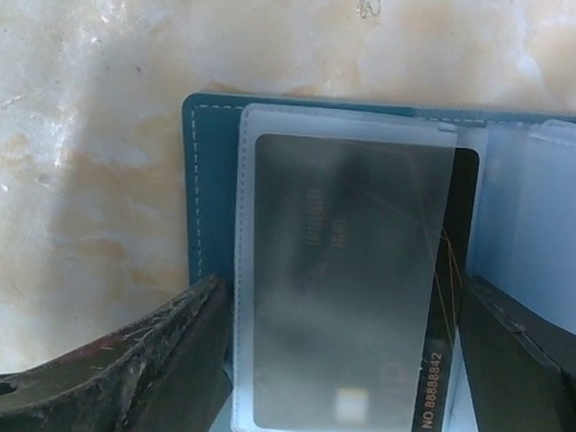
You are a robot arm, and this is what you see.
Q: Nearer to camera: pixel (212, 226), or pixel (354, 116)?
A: pixel (354, 116)
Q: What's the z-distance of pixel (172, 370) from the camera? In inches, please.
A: 4.1
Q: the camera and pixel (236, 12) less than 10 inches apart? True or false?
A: true
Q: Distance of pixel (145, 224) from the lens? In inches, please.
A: 6.2
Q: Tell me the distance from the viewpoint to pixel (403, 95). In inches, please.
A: 5.4
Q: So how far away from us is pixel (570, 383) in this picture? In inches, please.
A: 2.9
